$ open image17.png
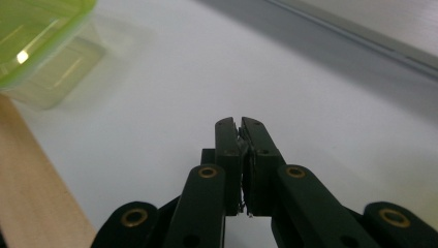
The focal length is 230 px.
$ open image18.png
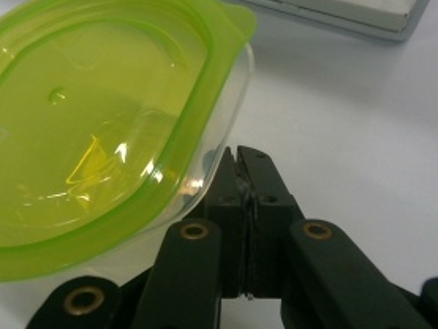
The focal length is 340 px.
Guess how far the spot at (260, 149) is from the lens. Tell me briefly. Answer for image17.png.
8.0 cm from the camera.
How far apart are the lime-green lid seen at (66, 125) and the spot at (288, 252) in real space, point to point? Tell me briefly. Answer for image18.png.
roughly 13.9 cm
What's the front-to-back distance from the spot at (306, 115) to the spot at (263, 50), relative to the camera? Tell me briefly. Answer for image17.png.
Just about 3.5 cm.
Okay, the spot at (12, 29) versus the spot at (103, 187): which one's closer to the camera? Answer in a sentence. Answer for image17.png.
The spot at (103, 187) is the nearer one.
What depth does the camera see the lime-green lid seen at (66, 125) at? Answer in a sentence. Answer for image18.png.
It's about 17.0 cm away.
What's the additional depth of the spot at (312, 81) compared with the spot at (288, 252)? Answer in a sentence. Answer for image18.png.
The spot at (312, 81) is 9.4 cm farther back.
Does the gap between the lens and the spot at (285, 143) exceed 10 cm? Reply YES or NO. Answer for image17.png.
YES
